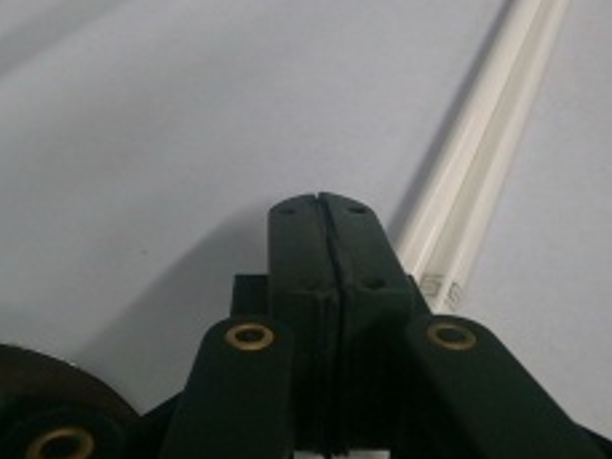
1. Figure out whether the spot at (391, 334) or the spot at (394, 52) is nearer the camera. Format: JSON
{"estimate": "spot at (391, 334)"}
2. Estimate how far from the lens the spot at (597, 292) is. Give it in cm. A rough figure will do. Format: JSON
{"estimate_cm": 13}
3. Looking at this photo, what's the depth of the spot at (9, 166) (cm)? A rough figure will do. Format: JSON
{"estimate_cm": 11}
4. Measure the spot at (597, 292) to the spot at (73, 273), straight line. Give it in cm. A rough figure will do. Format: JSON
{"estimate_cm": 11}
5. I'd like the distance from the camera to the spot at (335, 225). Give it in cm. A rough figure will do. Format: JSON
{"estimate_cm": 9}
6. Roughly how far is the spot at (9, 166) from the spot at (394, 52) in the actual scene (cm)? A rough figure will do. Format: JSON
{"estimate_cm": 9}
